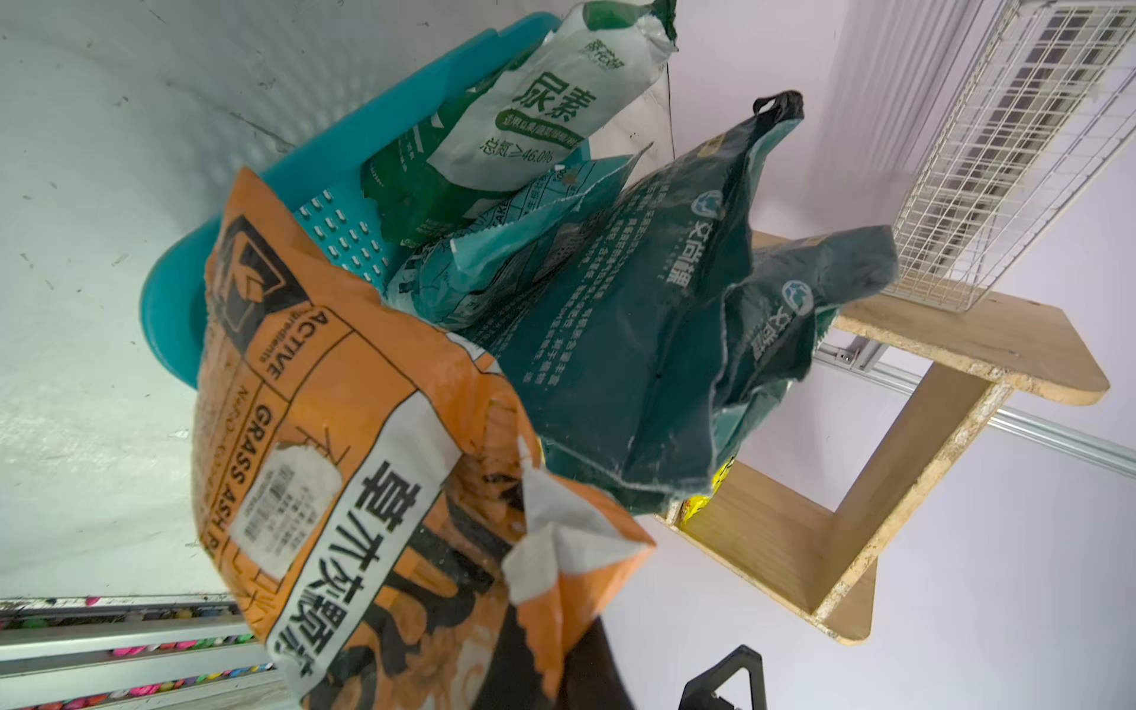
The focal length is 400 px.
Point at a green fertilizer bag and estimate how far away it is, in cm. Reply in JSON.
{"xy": [657, 346], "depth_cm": 14.4}
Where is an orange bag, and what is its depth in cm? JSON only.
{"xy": [423, 568], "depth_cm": 9.3}
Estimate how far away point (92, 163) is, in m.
0.18
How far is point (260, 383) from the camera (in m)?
0.10
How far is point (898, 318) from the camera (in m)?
0.39
